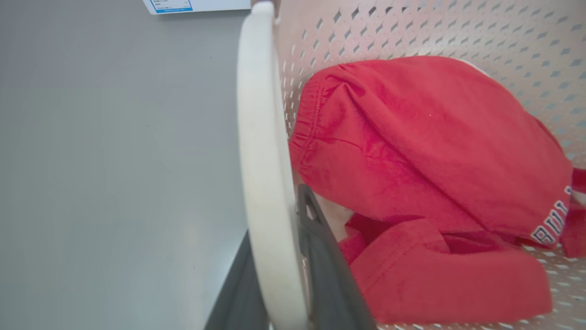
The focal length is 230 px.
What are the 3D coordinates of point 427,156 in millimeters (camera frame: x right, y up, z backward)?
(88, 1, -142)

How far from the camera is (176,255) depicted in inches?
7.52

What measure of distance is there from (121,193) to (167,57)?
14.0 cm

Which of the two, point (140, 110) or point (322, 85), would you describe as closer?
point (322, 85)

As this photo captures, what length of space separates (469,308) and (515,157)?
10.5 centimetres

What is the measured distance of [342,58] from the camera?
16.2 centimetres

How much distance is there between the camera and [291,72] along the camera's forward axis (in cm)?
14.0

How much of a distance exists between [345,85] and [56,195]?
0.871 feet

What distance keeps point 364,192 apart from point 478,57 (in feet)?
0.55

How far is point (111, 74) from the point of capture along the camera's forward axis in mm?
215

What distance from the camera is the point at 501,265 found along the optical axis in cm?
12.4

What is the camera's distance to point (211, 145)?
21.0 centimetres

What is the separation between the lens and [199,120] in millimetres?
214

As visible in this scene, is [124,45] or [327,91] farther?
[124,45]

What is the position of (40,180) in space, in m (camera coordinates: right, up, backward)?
(-0.230, -0.021, -0.193)

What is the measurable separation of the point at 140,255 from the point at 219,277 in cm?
7.2

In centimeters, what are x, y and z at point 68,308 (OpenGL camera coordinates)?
(-18.8, -12.8, -17.6)

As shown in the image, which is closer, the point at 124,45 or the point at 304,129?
the point at 304,129

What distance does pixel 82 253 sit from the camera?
0.18 m

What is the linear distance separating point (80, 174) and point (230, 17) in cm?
21.4

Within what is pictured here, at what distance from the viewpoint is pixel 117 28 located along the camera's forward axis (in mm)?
224
